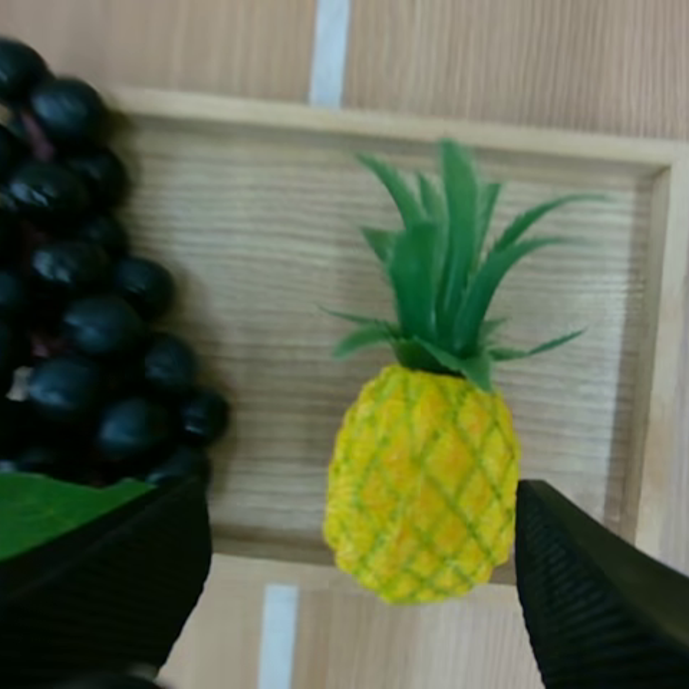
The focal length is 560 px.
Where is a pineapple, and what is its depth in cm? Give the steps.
Pixel: (421, 480)
Opposite edges: (401, 603), (483, 182)
Size in the image = sqrt((483 - 401)^2 + (603 - 182)^2) = 429 px
Physical size: about 11.2 cm
Depth = focal length * physical size / size in the image = 560 * 11.2 / 429 = 14.6 cm
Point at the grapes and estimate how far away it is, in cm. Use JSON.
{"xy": [71, 309], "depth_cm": 16.2}
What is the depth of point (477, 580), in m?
0.152
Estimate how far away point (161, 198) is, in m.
0.202
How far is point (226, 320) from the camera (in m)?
0.202
